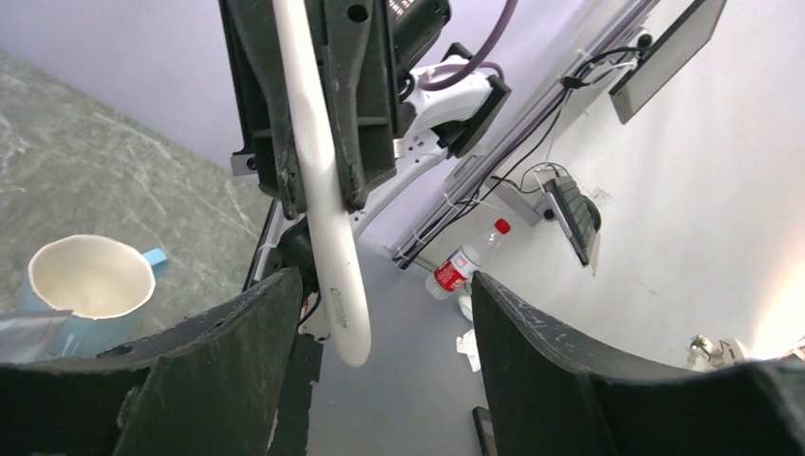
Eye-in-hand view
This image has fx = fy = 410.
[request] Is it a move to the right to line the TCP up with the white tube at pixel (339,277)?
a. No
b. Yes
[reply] a
